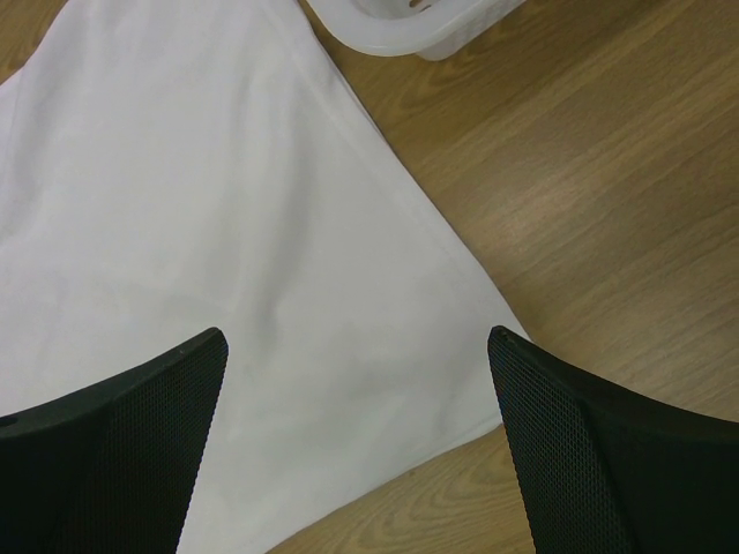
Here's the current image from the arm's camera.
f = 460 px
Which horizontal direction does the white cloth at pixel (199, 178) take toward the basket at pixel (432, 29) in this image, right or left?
right
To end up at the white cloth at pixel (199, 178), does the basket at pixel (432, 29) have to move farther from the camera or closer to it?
farther
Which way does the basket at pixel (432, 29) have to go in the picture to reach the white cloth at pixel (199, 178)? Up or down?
down
